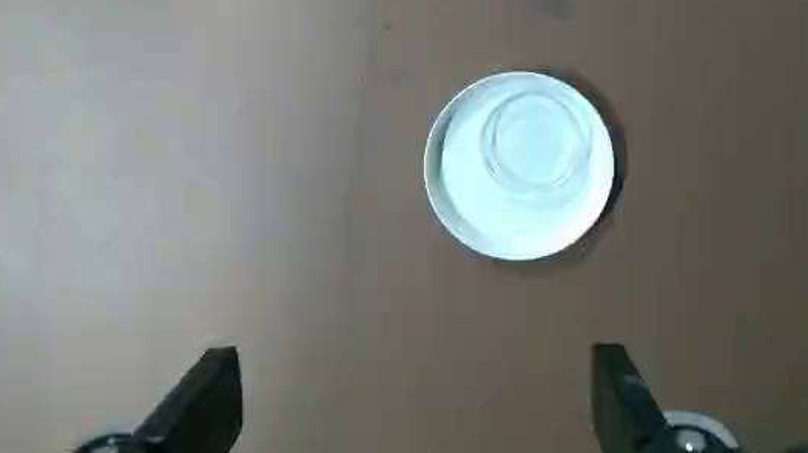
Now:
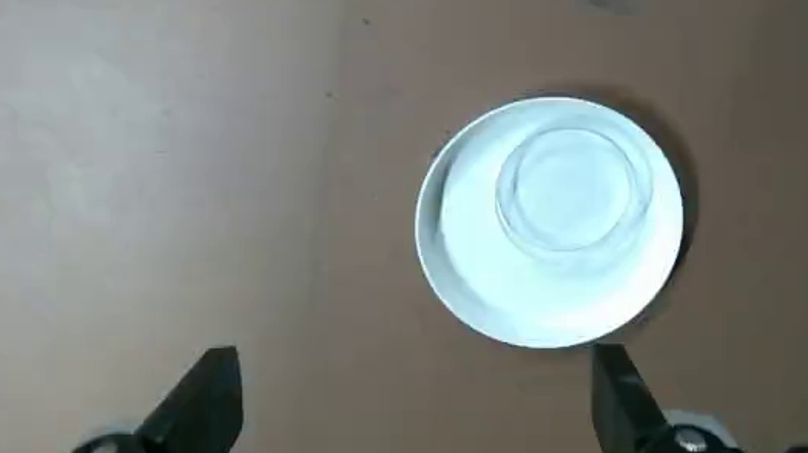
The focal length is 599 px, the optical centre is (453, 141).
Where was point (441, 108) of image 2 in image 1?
[443, 82]
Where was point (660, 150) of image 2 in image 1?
[598, 113]
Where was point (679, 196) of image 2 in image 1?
[609, 143]
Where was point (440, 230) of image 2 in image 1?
[441, 172]
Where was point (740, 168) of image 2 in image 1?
[654, 127]
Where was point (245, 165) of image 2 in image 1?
[303, 123]
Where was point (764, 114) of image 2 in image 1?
[667, 88]
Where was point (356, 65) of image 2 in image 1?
[384, 52]
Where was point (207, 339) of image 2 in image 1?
[265, 258]
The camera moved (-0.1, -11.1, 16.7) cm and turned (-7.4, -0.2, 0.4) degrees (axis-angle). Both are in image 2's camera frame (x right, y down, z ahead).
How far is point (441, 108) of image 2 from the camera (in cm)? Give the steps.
Match in image 1: (443, 82)
Lens distortion: small
With the camera's turn undone = (443, 82) rotated by (7.4, 0.2, -0.4) degrees = (444, 3)
Shift in y = 3 − 108 = -105 px
Pixels from centre = 3 − 141 = -138 px
Depth = (focal length × move down − pixels from centre × move ahead) / shift = (599 × (-11.1) − (-138) × 16.7) / (-105) = (-6648.9 − (-2304.6)) / (-105) = -4344.3 / (-105) = 41.4 cm
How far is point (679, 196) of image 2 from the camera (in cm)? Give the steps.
Match in image 1: (609, 143)
Lens distortion: small
With the camera's turn undone = (609, 143) rotated by (7.4, 0.2, -0.4) degrees = (612, 64)
Shift in y = 64 − 196 = -132 px
Pixels from centre = 64 − 141 = -77 px
Depth = (focal length × move down − pixels from centre × move ahead) / shift = (599 × (-11.1) − (-77) × 16.7) / (-132) = (-6648.9 − (-1285.9)) / (-132) = -5363 / (-132) = 40.6 cm
